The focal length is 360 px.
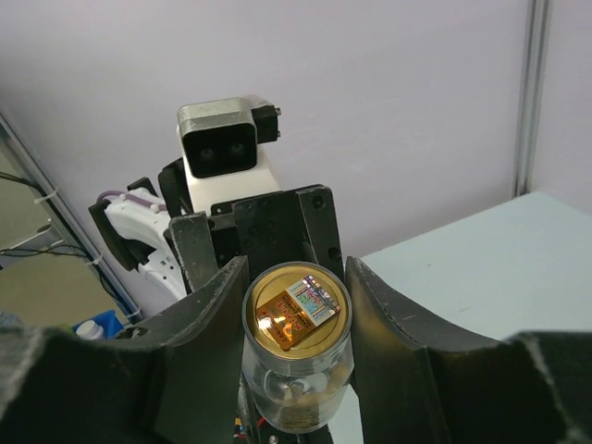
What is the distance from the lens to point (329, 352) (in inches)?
4.99

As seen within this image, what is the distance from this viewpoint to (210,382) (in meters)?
0.08

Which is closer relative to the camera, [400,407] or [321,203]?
[400,407]

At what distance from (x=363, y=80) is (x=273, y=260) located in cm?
60.0

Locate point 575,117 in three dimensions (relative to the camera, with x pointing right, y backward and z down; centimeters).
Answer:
(58.1, -75.4, -22.4)

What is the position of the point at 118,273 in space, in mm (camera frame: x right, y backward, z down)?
(-393, -780, 106)

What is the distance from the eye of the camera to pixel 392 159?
0.83 meters

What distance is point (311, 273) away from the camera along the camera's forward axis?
0.14 m

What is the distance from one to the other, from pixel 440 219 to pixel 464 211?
2.83 inches

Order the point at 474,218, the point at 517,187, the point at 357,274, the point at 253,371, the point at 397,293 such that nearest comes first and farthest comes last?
the point at 397,293, the point at 357,274, the point at 253,371, the point at 474,218, the point at 517,187

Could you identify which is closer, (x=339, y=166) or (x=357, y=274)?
(x=357, y=274)

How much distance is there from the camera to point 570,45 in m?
0.72

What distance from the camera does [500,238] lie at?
2.654 ft

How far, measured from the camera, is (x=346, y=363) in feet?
0.50

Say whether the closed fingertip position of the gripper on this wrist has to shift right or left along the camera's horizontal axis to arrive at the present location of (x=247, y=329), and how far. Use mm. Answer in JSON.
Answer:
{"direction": "left", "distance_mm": 18}

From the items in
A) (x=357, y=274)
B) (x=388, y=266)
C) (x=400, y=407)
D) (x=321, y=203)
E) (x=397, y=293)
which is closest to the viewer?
(x=400, y=407)

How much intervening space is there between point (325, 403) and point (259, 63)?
2.047 feet

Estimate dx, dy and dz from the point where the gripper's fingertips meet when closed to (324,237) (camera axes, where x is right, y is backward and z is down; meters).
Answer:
(0.016, -0.069, -0.009)

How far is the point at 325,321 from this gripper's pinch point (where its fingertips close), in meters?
0.03

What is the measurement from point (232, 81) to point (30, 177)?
1.290 feet

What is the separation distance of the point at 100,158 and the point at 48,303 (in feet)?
2.02

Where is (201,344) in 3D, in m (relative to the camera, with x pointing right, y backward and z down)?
(-0.021, -0.077, 0.026)

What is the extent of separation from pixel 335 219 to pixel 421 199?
0.74 metres

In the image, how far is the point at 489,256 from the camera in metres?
0.77

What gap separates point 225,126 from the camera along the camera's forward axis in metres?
0.20

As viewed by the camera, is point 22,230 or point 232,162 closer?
point 232,162

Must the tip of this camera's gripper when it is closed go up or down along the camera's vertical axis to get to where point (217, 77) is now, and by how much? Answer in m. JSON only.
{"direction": "up", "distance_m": 0.281}
